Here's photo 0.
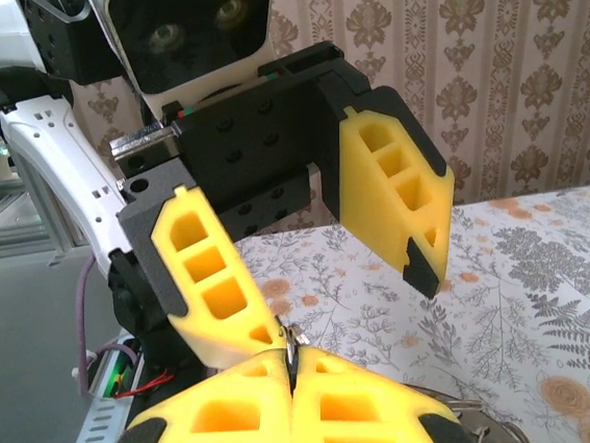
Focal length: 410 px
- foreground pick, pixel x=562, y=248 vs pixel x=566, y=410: pixel x=566, y=410
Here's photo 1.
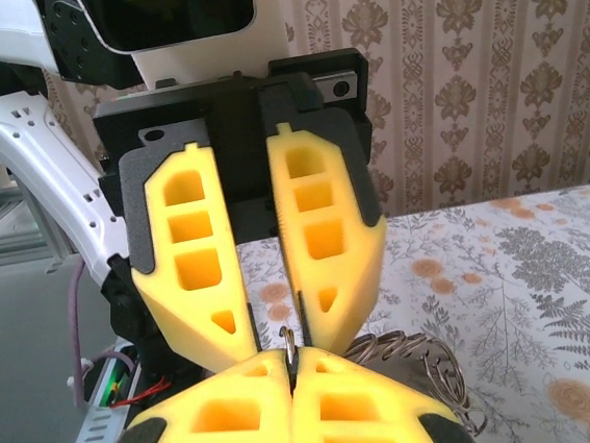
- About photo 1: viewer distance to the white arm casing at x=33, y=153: 0.361m
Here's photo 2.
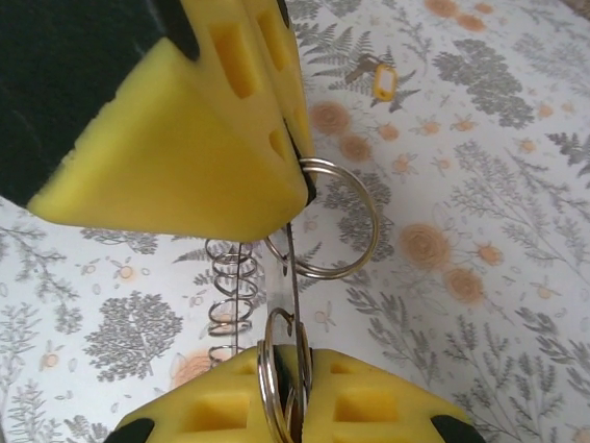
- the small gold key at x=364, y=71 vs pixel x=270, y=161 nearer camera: pixel x=270, y=161
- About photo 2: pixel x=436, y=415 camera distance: 0.063m
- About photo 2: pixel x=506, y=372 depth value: 0.288m
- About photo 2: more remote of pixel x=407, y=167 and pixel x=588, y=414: pixel x=407, y=167
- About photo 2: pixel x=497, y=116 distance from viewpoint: 0.406m
